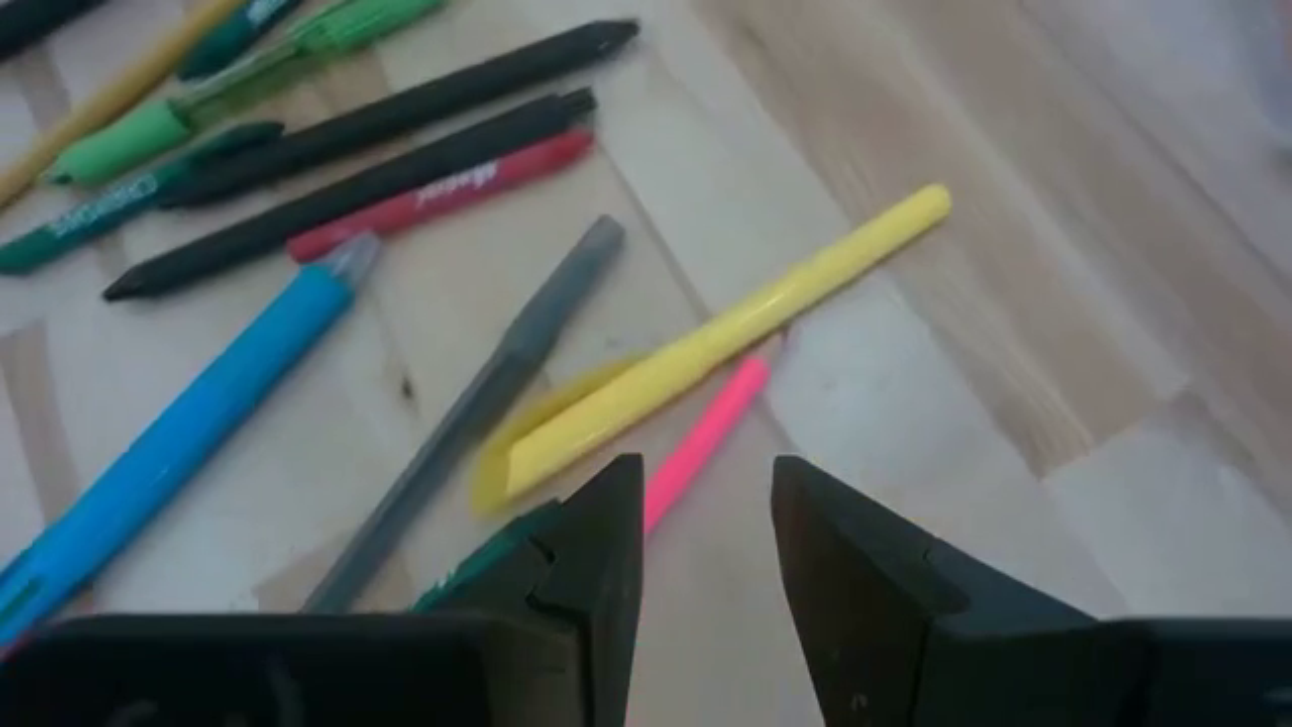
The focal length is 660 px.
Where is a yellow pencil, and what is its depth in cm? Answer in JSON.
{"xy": [671, 372], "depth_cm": 15.5}
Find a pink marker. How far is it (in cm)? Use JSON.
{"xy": [737, 394], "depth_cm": 15.7}
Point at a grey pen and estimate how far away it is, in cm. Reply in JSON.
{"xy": [527, 344], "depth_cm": 16.3}
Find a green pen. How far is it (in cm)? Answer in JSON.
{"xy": [110, 211], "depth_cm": 18.5}
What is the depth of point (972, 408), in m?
0.15
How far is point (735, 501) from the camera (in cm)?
15.5
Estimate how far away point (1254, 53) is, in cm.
17.1
